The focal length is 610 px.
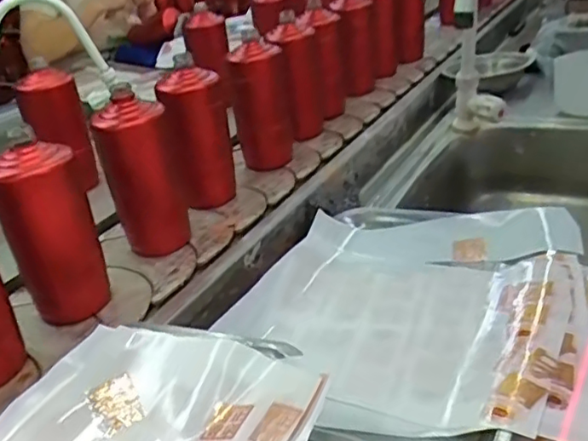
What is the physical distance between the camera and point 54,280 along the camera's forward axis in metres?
0.603

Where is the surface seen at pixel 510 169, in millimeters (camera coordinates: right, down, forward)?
(388, -91, 1092)

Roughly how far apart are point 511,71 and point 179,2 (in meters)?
1.113

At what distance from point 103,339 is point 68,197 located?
0.466 ft

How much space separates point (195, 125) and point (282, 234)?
177 mm

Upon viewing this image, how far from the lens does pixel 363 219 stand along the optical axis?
2.411 ft

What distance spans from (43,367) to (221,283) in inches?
7.35

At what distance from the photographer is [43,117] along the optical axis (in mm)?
823

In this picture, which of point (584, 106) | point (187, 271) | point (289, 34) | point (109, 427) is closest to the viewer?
point (109, 427)

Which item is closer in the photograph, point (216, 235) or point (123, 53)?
point (216, 235)

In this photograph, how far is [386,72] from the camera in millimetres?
1200

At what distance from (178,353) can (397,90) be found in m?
0.797

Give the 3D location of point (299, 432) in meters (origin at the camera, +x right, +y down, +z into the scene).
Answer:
(0.003, 0.133, 0.382)

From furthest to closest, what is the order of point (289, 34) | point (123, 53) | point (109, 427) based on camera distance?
point (123, 53)
point (289, 34)
point (109, 427)

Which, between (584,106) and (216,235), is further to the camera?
(584,106)

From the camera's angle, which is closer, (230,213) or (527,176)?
(230,213)

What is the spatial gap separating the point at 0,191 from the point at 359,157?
52.9 cm

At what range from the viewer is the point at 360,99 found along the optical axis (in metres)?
1.130

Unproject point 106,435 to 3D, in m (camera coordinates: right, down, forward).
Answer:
(-0.137, 0.156, 0.442)

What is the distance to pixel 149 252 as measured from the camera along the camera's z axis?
0.721 m

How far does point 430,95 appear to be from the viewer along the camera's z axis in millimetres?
1095

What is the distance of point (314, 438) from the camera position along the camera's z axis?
1.468 ft

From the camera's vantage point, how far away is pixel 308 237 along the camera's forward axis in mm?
715
